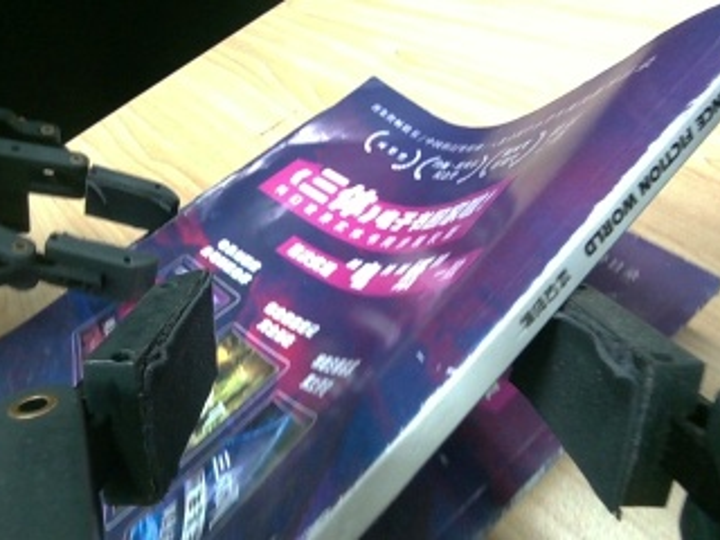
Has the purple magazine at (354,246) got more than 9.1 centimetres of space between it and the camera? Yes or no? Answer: yes
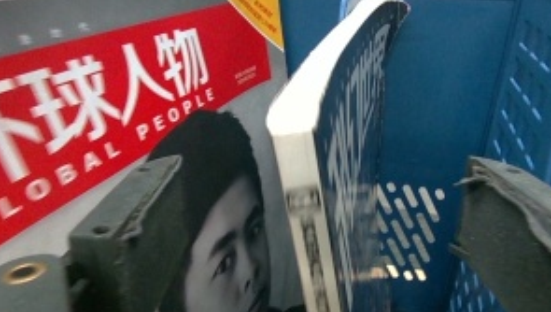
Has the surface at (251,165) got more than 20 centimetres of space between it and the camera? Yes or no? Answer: yes
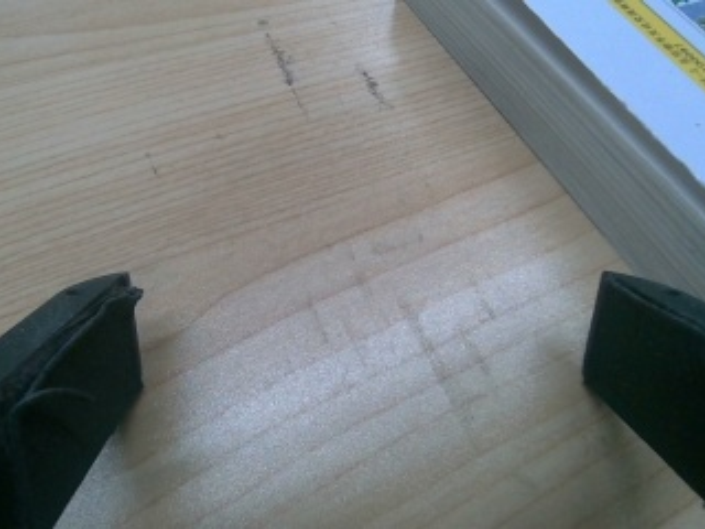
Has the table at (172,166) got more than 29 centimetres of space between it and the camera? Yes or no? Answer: no
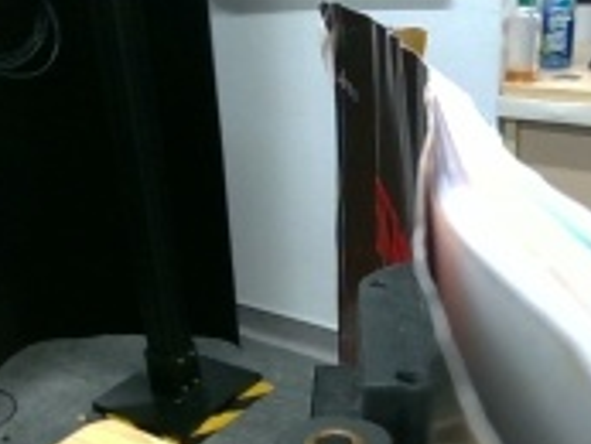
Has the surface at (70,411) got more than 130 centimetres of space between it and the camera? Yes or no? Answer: yes
